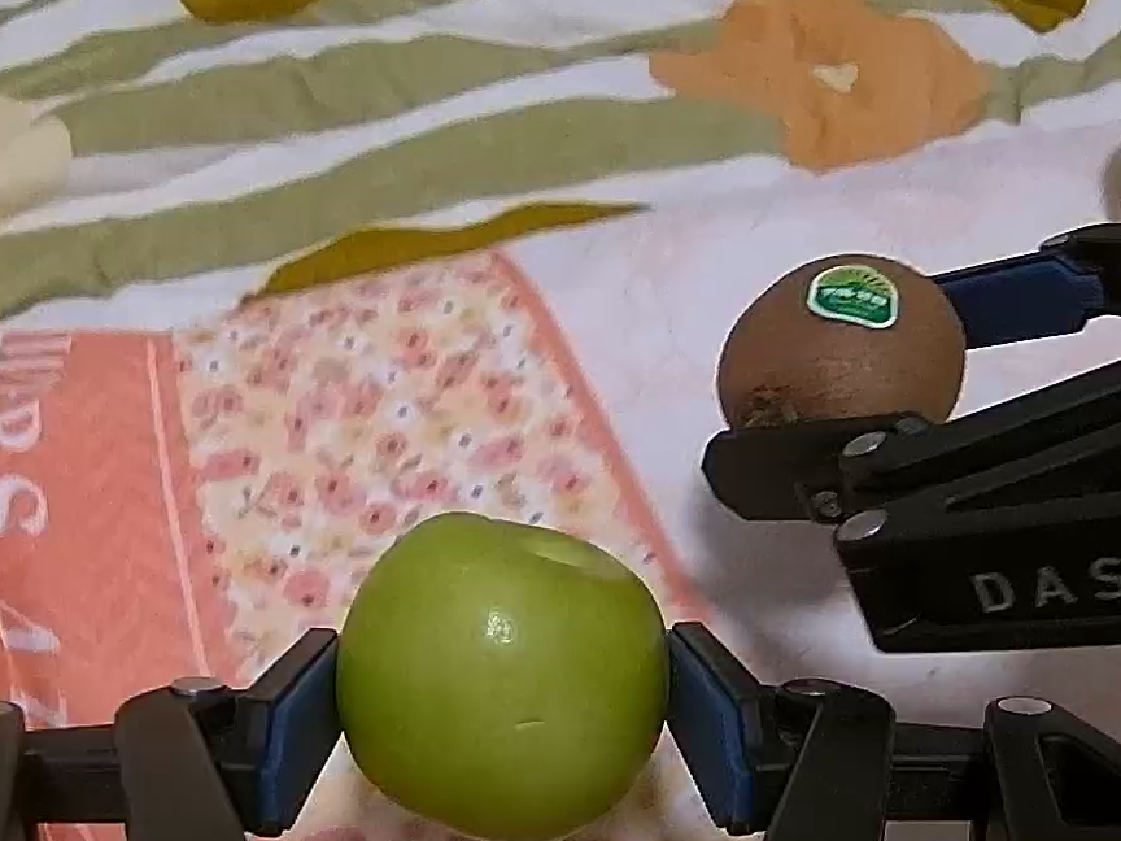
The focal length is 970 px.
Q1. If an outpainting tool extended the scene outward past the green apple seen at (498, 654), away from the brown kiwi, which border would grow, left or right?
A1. left

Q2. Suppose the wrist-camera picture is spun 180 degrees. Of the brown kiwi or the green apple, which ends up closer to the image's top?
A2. the green apple

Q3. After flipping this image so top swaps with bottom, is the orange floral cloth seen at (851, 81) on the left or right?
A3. right

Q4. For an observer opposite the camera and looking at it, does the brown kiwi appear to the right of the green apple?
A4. no

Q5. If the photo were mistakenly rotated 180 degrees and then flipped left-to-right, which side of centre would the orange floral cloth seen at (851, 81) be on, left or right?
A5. right

